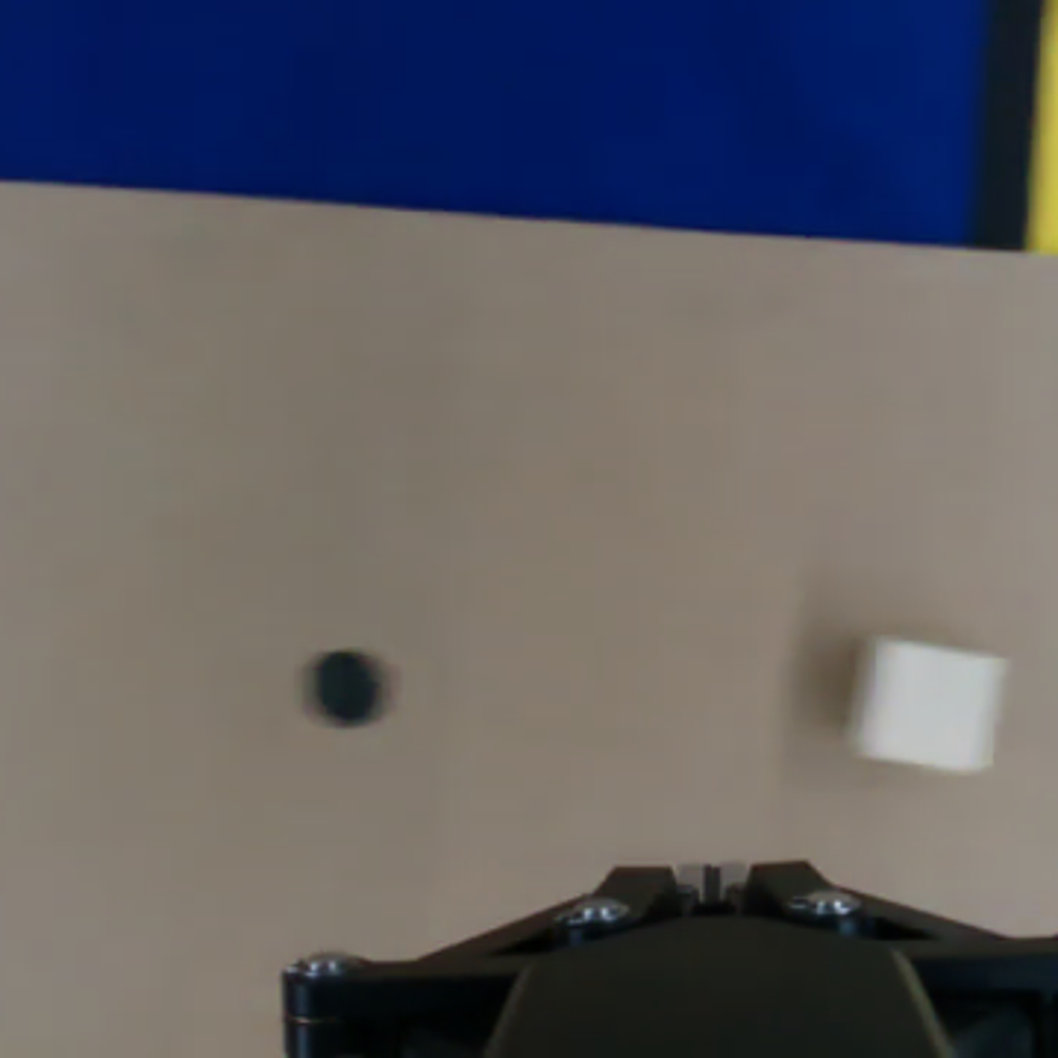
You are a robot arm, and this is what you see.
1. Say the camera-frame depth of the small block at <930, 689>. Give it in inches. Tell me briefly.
About 14.1 inches.
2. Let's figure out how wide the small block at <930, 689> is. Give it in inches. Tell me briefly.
I'd put it at 1.5 inches.
